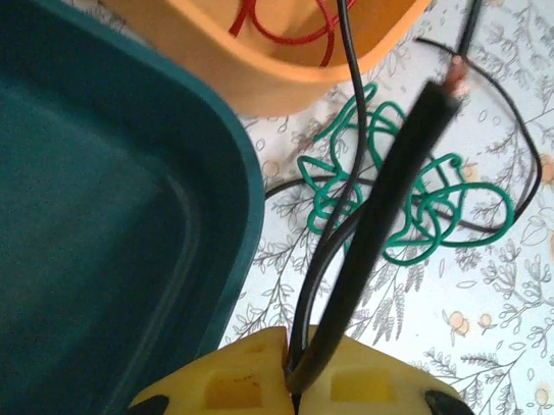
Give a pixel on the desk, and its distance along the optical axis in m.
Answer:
[531,294], 0.235 m

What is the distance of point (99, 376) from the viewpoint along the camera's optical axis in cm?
16.3

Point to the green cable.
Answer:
(409, 214)

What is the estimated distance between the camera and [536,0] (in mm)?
294

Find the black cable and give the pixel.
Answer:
(392, 197)

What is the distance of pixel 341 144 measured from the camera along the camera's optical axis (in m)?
0.22

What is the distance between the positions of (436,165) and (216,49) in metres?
0.15

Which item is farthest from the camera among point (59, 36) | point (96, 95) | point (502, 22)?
point (502, 22)

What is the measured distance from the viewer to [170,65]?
13.3cm

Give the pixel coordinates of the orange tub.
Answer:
[264, 65]

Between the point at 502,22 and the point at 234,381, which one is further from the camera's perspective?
the point at 502,22

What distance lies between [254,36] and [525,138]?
0.630 feet

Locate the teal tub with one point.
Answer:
(82,214)

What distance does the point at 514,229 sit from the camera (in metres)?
0.24

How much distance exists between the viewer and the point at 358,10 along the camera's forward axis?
228mm

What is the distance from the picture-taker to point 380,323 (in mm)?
204

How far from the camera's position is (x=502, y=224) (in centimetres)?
23.7

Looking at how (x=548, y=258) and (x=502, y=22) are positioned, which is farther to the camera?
(x=502, y=22)

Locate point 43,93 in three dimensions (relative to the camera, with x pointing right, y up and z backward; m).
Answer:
(-0.103, 0.050, -0.176)

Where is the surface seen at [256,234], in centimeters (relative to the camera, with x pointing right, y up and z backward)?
(-0.7, -0.9, -12.9)

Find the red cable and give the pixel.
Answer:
(274, 4)

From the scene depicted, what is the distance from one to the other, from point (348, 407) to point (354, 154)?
17.5 centimetres

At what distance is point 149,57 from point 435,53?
19.7cm
